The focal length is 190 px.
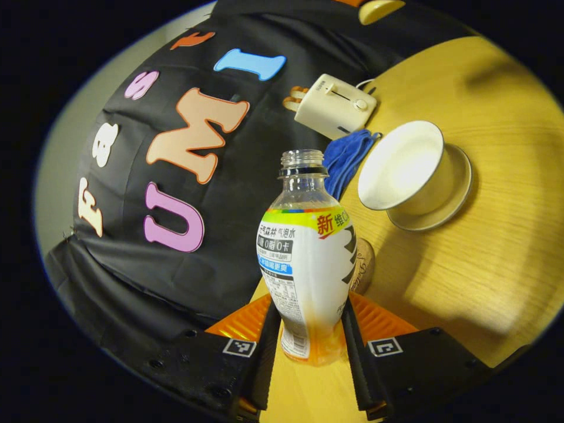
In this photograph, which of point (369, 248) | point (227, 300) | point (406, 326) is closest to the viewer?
point (406, 326)

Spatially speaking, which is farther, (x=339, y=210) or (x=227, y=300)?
(x=227, y=300)

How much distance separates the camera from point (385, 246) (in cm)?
15.7

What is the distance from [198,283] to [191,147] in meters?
0.595

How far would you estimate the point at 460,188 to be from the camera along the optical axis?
0.270 feet

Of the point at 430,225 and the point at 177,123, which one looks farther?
the point at 177,123

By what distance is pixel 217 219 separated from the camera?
0.659m

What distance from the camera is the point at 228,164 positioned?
62.7 centimetres

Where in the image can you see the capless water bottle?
(307, 258)

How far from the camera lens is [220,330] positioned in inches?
2.93

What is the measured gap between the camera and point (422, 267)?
0.105 meters

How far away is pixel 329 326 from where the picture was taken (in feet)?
0.290

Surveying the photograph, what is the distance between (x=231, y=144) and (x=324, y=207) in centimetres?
62.3

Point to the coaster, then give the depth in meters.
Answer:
(363,265), 0.165 meters

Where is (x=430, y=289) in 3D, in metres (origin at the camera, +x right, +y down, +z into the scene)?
(0.099, 0.062, 0.088)

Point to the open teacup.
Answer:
(403, 167)

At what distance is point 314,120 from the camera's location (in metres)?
0.396

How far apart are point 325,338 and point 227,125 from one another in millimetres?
707

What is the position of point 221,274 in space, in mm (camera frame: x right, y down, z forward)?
(-251, 278, 688)

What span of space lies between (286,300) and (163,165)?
733 mm
